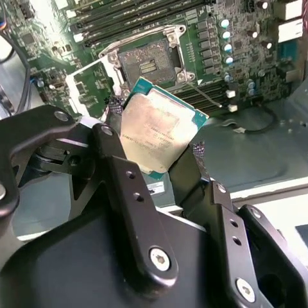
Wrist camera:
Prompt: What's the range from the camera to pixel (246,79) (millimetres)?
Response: It's 319 millimetres away.

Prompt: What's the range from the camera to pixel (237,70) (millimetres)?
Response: It's 312 millimetres away.

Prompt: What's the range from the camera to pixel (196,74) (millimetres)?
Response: It's 311 millimetres away.

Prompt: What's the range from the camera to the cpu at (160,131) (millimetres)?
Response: It's 141 millimetres away.

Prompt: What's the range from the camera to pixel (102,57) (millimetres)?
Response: It's 290 millimetres away.

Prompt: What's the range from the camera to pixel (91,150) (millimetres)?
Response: It's 109 millimetres away.

